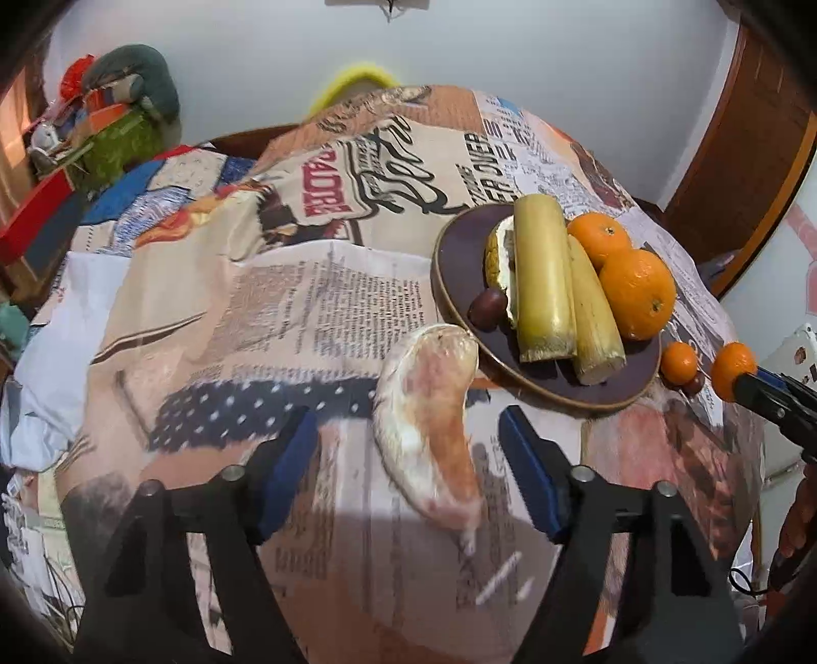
(1) Which way, right or left in the image, would the peeled pomelo segment be shoved if the smaller mandarin at pixel (678,360) were pushed straight into it?
(A) left
(B) right
Solution: A
(2) Imagine a barrier running down the right edge of the frame. Which would be nearer to it sideways, the peeled pomelo segment or the smaller mandarin at pixel (678,360)?
(A) the smaller mandarin
(B) the peeled pomelo segment
Solution: A
(3) If the dark date were tagged 'small' and the peeled pomelo segment tagged 'large', would the tags be wrong?
(A) no
(B) yes
Solution: A
(4) When grasped by the same hand, would the dark date stick out further from the fingers than the peeled pomelo segment?
(A) no
(B) yes
Solution: A
